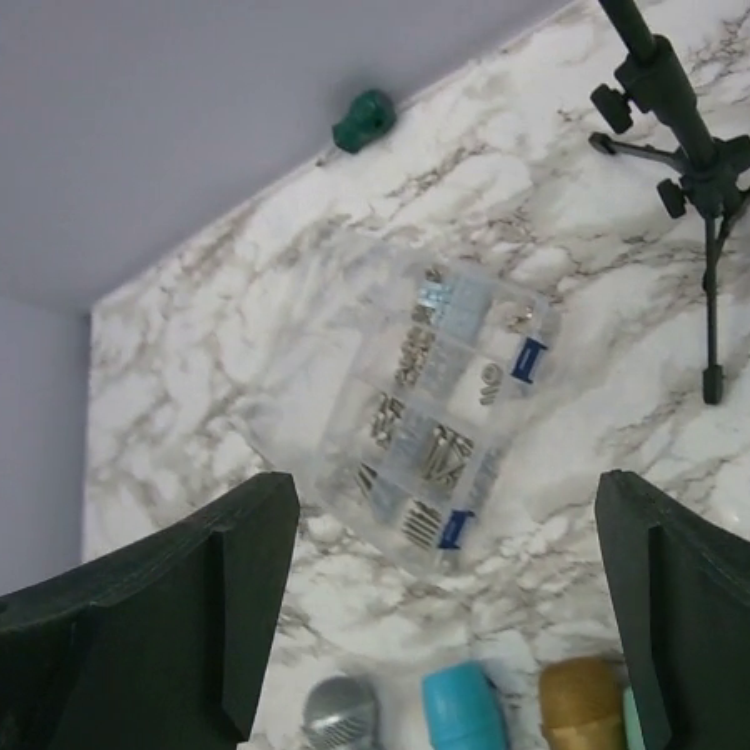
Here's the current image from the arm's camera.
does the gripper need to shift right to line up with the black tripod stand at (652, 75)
yes
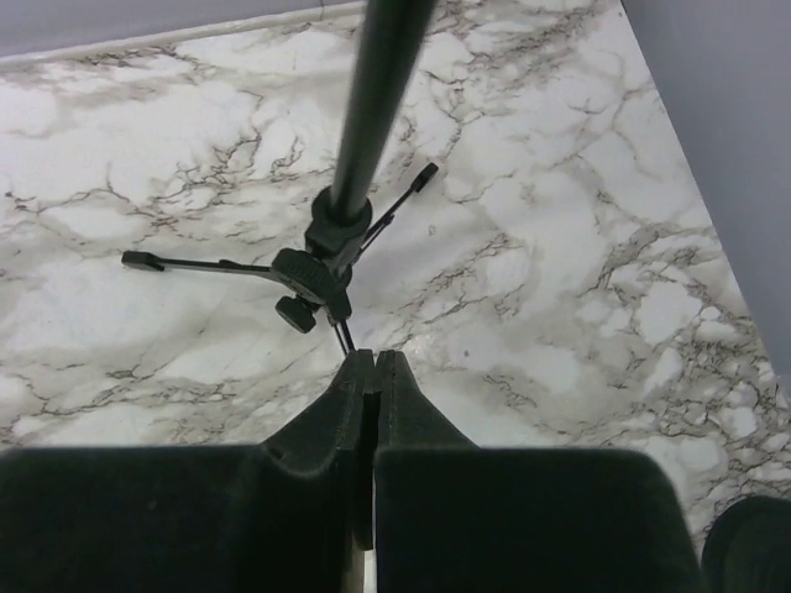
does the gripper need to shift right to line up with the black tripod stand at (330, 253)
no
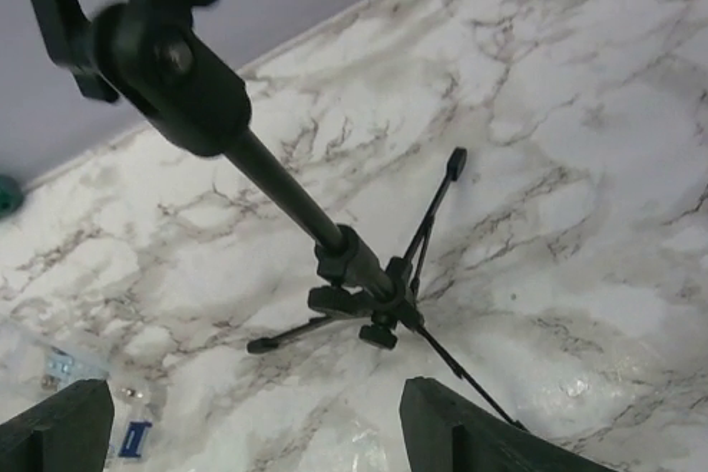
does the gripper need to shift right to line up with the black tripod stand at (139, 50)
no
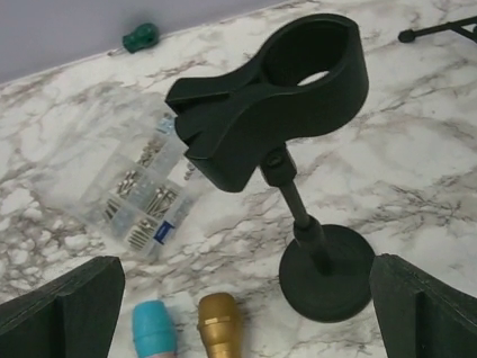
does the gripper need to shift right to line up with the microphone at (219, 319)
no
